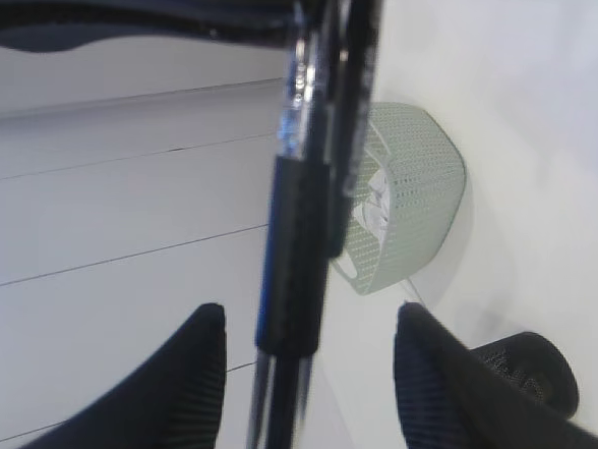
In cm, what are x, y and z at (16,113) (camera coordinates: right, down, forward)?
(-90.7, -35.7, 161.1)

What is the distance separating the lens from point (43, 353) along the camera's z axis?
1.149 m

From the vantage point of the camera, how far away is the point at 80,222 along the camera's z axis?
1.377 m

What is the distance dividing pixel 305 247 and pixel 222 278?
1238 mm

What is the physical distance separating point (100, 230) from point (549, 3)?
1.251m

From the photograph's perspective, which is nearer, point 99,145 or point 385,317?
point 385,317

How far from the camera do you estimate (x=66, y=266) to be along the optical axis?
129.0 centimetres

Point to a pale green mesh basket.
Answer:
(410, 200)

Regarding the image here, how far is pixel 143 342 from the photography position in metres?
1.176

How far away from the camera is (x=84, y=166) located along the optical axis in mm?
1511

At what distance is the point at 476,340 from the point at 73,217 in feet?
3.866

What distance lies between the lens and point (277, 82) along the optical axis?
1842 mm

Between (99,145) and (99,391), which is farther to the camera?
(99,145)

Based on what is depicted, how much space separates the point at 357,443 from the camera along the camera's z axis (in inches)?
41.20

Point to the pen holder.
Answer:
(528,361)

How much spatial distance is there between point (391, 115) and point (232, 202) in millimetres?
998

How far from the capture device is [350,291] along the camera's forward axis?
88.4cm

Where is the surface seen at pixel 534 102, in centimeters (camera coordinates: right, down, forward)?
(18.2, -9.5, 38.7)

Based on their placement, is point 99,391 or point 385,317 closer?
point 385,317
